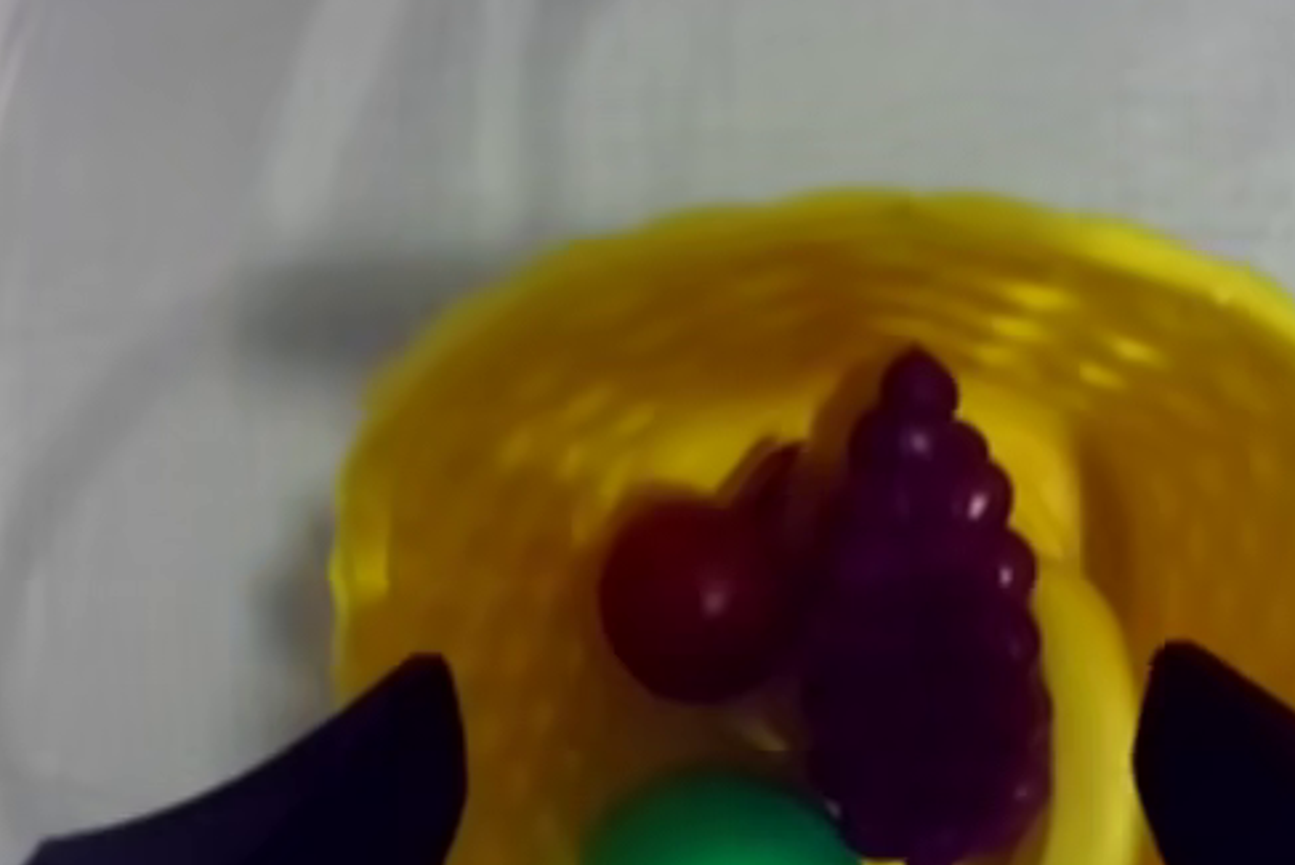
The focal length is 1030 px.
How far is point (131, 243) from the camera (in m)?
0.299
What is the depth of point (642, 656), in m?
0.219
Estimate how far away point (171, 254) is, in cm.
29.7
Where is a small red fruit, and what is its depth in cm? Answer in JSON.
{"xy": [687, 597], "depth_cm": 21.6}
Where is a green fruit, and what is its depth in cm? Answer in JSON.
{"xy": [719, 847], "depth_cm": 20.4}
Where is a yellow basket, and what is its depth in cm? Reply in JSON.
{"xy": [1219, 405], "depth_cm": 19.4}
